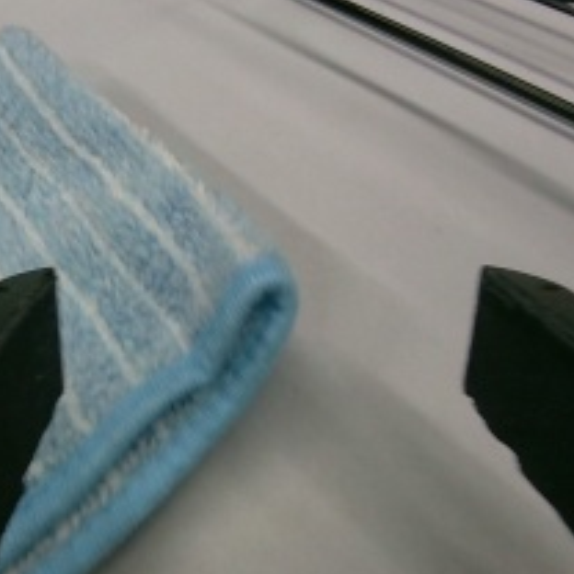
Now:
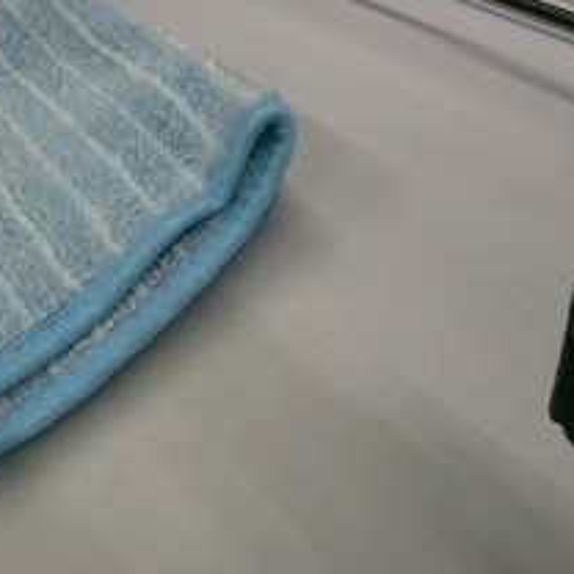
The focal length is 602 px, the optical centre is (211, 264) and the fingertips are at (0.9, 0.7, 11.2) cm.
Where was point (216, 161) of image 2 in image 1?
[204, 323]
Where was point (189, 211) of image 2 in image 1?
[170, 387]
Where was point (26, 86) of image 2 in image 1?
out of view
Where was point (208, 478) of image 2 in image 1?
out of view
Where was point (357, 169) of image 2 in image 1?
[366, 309]
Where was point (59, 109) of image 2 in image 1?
[27, 223]
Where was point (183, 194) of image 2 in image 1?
[165, 358]
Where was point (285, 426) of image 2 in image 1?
out of view
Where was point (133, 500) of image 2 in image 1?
out of view
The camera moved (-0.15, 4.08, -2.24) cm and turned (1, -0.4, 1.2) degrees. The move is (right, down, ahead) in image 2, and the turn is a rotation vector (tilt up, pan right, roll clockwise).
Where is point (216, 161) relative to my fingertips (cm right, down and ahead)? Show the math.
Same point in image 1: (204, 323)
Lens distortion: small
Corrected for the turn = (204, 323) rotated by (-1, 0.4, -1.2) degrees = (210, 334)
Shift in y = 334 - 161 = 173 px
Pixels from centre = 334 - 264 = 70 px
Depth = (focal length * move down - pixels from centre * move ahead) / shift = (602 * 4.08 - 70 * (-2.24)) / 173 = (2456.16 - (-156.8)) / 173 = 2612.96 / 173 = 15.1 cm
Right of the camera = (x - centre x) * depth / focal length = (216 - 211) * 15.1 / 602 = 0.1 cm
Down from the camera = (y - centre y) * depth / focal length = (161 - 264) * 15.1 / 602 = -2.6 cm
Offset = (right, down, depth) - fingertips = (0.1, -2.6, 15.1) - (0.9, 0.7, 11.2) = (-0.8, -3.3, 3.9) cm
Between the fingers? no
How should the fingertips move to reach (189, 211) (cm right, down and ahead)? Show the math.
Same point in image 1: (170, 387)
Lens distortion: small
Corrected for the turn = (170, 387) rotated by (-1, 0.4, -1.2) degrees = (177, 399)
Shift in y = 399 - 211 = 188 px
Pixels from centre = 399 - 264 = 135 px
Depth = (focal length * move down - pixels from centre * move ahead) / shift = (602 * 4.08 - 135 * (-2.24)) / 188 = (2456.16 - (-302.4)) / 188 = 2758.56 / 188 = 14.7 cm
Right of the camera = (x - centre x) * depth / focal length = (189 - 211) * 14.7 / 602 = -0.5 cm
Down from the camera = (y - centre y) * depth / focal length = (211 - 264) * 14.7 / 602 = -1.3 cm
Offset = (right, down, depth) - fingertips = (-0.5, -1.3, 14.7) - (0.9, 0.7, 11.2) = (-1.4, -2.0, 3.5) cm
Between the fingers? no
